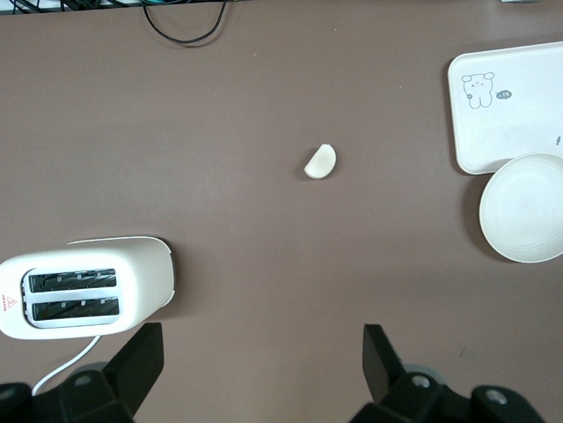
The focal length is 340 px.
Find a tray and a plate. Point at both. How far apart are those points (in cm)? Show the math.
Tray: at (511, 115), depth: about 62.3 cm
Plate: at (525, 207), depth: about 62.2 cm
Difference in the image plane: about 17.2 cm
Depth difference = 62.3 - 62.2 = 0.1 cm
Distance = sqrt(difference in the image plane^2 + depth difference^2) = sqrt(17.2^2 + 0.1^2) = 17.2 cm
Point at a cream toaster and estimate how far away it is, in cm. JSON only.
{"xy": [84, 287], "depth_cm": 51.7}
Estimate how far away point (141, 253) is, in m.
0.541
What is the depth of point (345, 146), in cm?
63.6
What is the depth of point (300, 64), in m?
0.636
